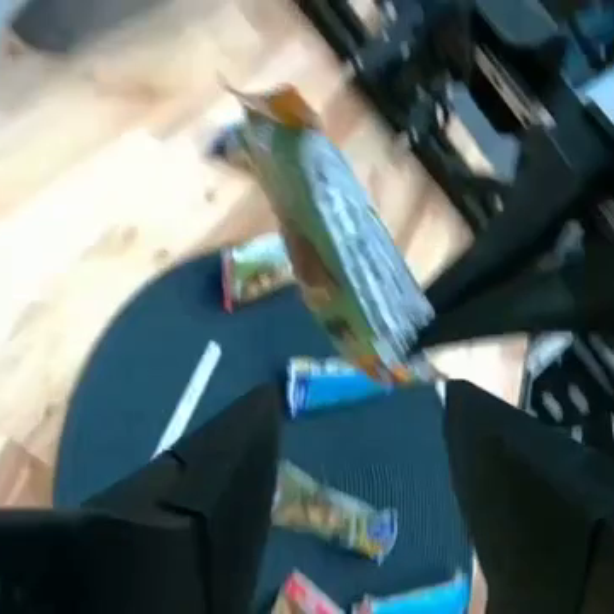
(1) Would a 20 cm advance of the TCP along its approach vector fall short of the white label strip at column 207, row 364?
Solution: Yes
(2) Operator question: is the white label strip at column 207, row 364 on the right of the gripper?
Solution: No
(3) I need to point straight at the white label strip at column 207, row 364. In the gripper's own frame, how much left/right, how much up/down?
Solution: Left: 8.6 cm / down: 10.8 cm
